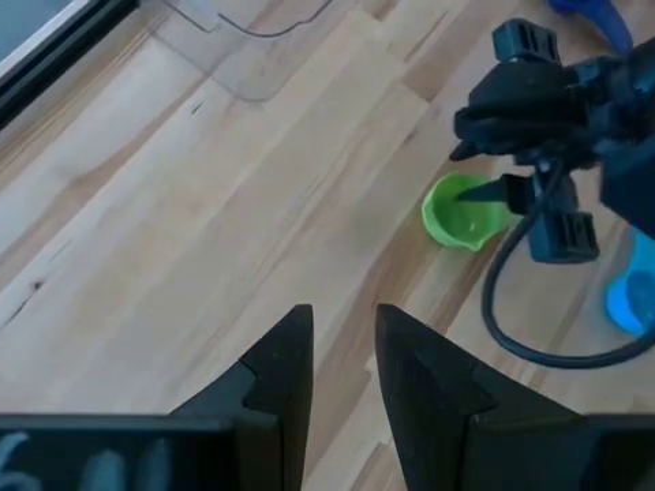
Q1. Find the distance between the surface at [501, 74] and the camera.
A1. around 28.9 centimetres

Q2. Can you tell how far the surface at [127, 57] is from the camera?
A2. around 39.4 centimetres

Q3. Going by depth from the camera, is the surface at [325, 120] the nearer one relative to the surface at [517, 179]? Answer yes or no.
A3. no

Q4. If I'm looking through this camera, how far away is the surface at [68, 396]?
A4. around 32.2 centimetres

